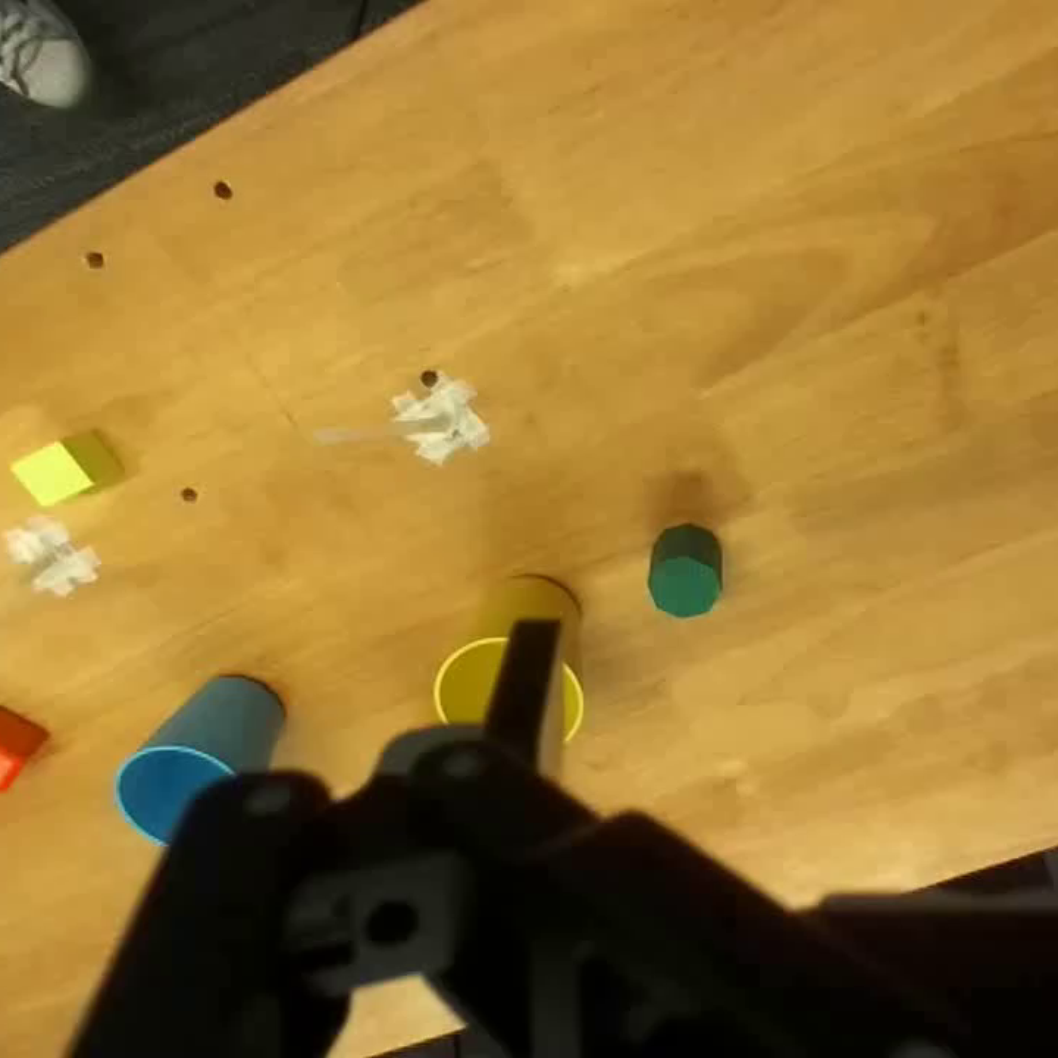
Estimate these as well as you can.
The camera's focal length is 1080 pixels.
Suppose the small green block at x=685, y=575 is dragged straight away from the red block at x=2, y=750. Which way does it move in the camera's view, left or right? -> Right
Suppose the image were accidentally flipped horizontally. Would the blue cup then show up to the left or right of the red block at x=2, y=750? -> Left
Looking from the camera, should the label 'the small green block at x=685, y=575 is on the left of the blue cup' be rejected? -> Yes
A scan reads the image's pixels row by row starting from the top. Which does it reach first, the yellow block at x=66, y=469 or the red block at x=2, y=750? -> The yellow block
